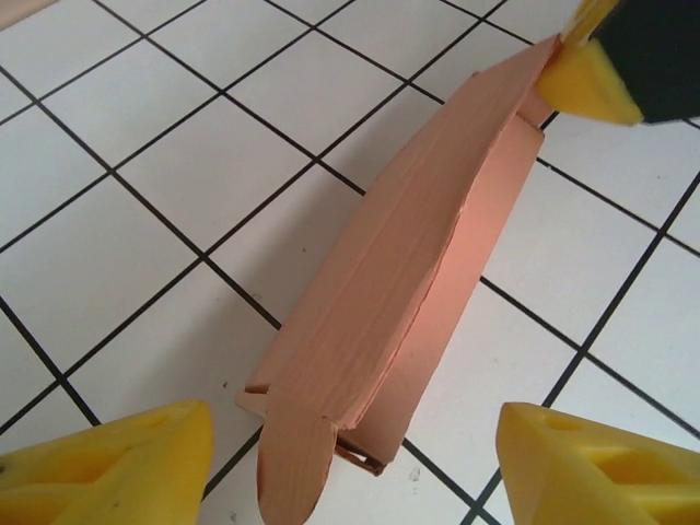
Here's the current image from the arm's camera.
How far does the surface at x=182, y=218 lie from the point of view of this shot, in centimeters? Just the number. 27.7
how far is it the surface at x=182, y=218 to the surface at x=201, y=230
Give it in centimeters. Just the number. 1.7
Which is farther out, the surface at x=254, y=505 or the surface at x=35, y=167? surface at x=35, y=167
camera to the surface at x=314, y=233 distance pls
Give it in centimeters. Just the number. 27.0
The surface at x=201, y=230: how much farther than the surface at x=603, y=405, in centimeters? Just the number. 5.3
